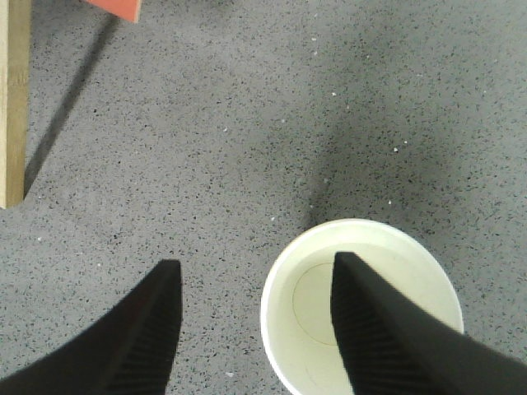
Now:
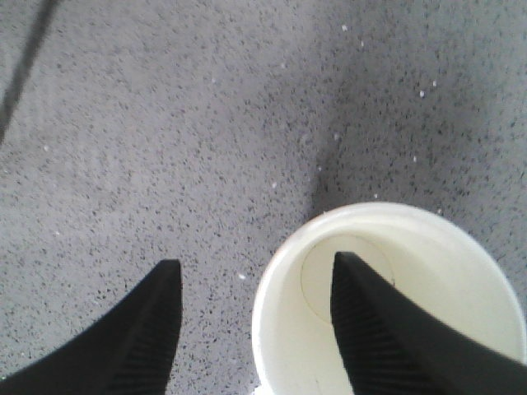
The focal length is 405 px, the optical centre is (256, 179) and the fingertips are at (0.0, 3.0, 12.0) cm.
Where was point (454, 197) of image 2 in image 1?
[422, 235]
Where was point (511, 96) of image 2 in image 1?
[467, 155]
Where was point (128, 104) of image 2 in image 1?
[152, 145]
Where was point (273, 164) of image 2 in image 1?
[273, 201]
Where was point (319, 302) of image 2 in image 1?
[308, 322]
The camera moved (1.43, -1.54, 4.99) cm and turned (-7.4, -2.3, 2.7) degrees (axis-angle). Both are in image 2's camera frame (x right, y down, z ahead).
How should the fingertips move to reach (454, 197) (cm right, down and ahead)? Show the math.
Match in image 1: (422, 235)
Lens distortion: small
Corrected for the turn = (422, 235) rotated by (7.4, 2.3, -2.7) degrees = (441, 175)
Shift in y = 175 - 197 = -22 px
Pixels from centre = 175 - 179 = -4 px
Depth = (focal length * move down - pixels from centre * move ahead) / shift = (405 * (-1.54) - (-4) * 4.99) / (-22) = (-623.7 - (-19.96)) / (-22) = -603.74 / (-22) = 27.4 cm
Right of the camera ≈ 13.2 cm
Down from the camera ≈ 1.2 cm
From the fingertips = (right, down, depth) - fingertips = (13.2, 1.2, 27.4) - (0.0, 3.0, 12.0) = (13.2, -1.8, 15.4) cm
If I closed now, would that point be between the fingertips? no
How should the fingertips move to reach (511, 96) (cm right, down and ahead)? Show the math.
Match in image 1: (467, 155)
Lens distortion: small, but the parallax is too slight for a reliable depth
Depth ≈ 27.4 cm
Right of the camera ≈ 17.0 cm
Down from the camera ≈ -5.5 cm
From the fingertips = (right, down, depth) - fingertips = (17.0, -5.5, 27.4) - (0.0, 3.0, 12.0) = (17.0, -8.5, 15.4) cm
If I closed now, would that point be between the fingertips? no
